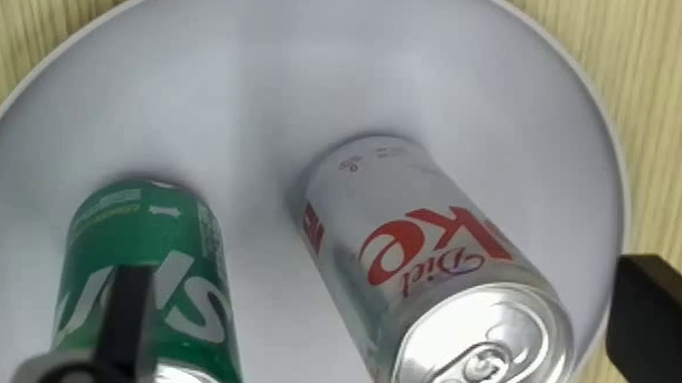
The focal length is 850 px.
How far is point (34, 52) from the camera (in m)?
0.28
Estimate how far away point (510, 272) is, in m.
0.23
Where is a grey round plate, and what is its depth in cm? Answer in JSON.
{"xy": [291, 52], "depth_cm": 29.4}
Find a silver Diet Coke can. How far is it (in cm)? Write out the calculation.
Location: (451, 308)
Edges: (359, 346), (495, 227)
Apparent size = √((495 - 359)² + (346 - 227)²) = 181 px
Physical size ≈ 5.2 cm
Depth = focal length · physical size / apparent size = 850 · 5.2 / 181 = 24.4 cm
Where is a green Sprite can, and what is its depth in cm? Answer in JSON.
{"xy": [142, 223], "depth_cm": 27.5}
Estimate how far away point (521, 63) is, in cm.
29.8
